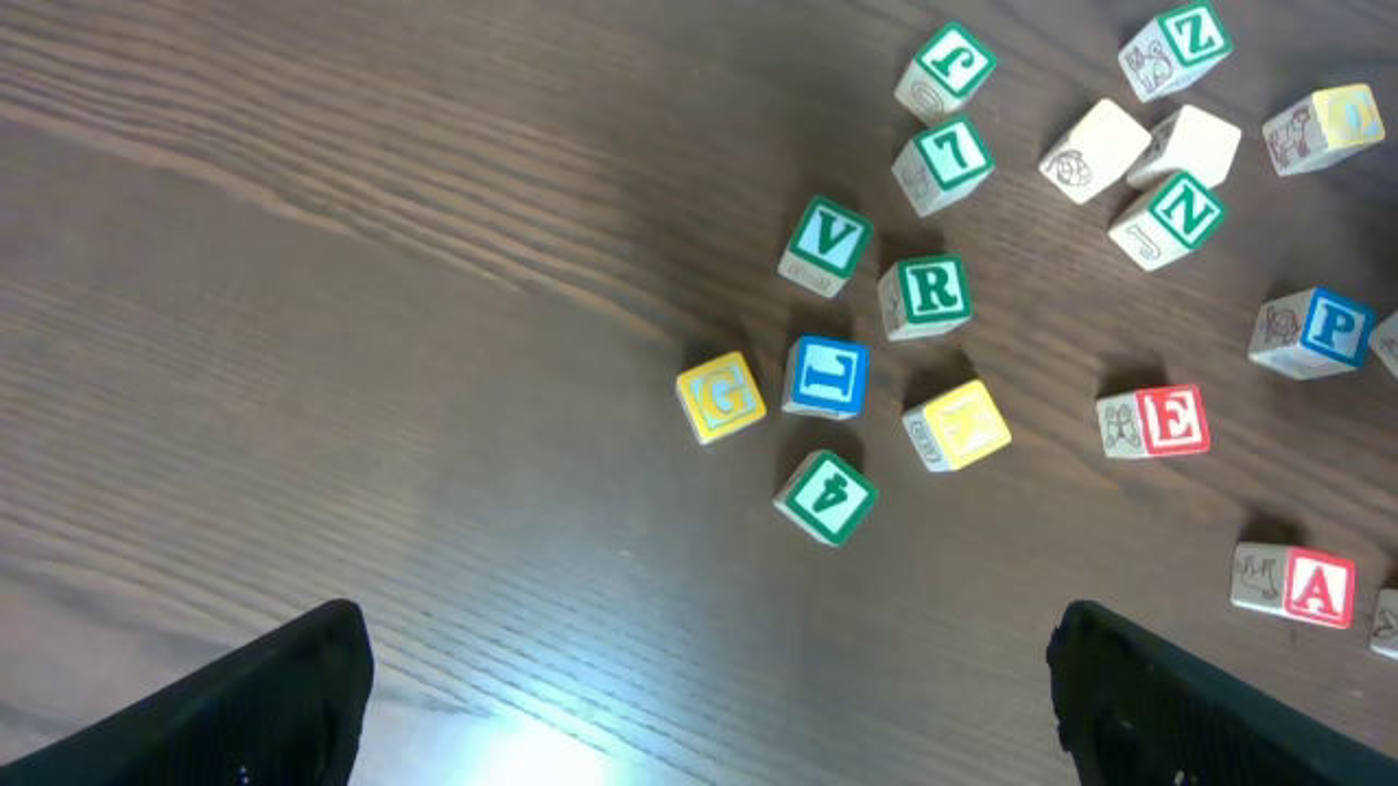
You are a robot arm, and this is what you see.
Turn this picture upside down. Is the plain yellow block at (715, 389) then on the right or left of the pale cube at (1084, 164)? Right
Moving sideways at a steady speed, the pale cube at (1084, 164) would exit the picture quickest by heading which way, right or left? Right
